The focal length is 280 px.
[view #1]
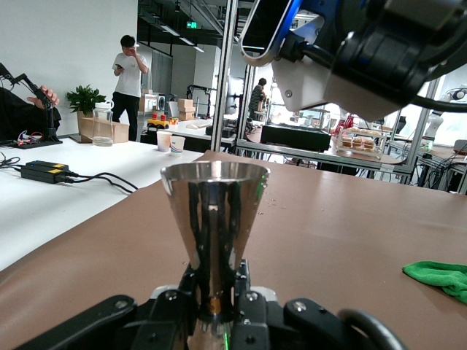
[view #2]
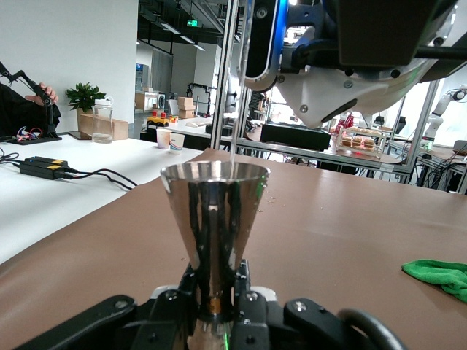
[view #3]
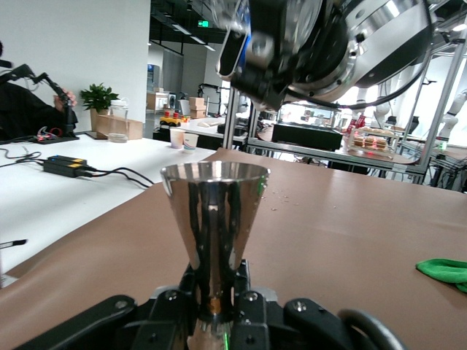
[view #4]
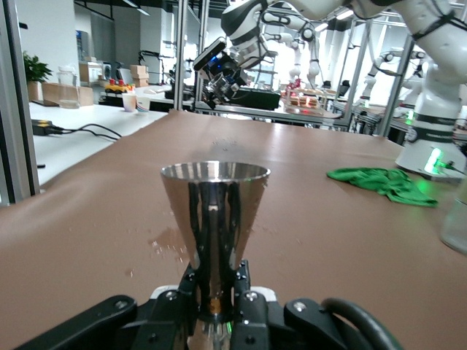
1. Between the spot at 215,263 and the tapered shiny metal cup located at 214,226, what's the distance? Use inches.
0.8 inches
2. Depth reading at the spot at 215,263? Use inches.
4.7 inches
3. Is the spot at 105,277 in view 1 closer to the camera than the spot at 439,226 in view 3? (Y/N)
Y
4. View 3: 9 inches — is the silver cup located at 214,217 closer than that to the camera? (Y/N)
Y
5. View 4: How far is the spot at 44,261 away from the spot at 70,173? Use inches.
11.6 inches
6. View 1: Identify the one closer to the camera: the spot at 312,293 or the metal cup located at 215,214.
the metal cup located at 215,214
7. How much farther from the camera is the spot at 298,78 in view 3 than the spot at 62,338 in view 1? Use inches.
8.2 inches
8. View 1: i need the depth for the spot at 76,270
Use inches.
16.6 inches
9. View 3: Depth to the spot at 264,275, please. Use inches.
18.3 inches
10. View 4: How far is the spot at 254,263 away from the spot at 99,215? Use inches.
10.4 inches
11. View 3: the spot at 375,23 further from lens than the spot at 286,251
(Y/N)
N
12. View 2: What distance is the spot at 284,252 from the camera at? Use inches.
21.5 inches
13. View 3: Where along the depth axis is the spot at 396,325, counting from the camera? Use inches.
15.4 inches
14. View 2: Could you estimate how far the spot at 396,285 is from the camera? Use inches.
19.3 inches
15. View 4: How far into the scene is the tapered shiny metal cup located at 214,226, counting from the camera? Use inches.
4.3 inches
